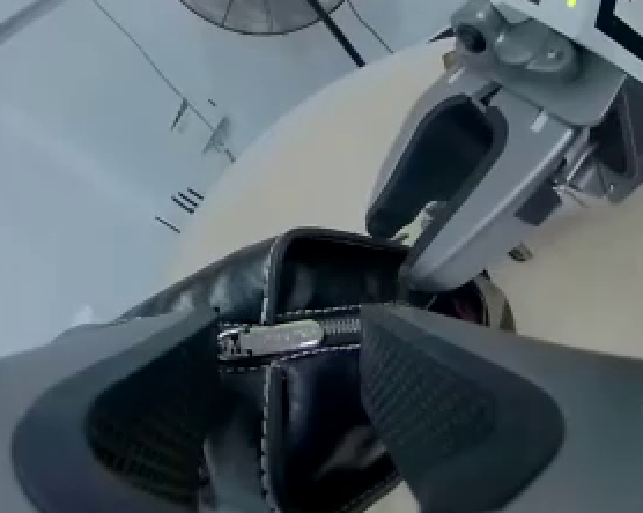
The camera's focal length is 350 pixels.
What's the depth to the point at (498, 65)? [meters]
Around 0.14 m.
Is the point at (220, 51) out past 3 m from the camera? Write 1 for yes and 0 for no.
0
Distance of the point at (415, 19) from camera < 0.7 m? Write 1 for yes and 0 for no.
0
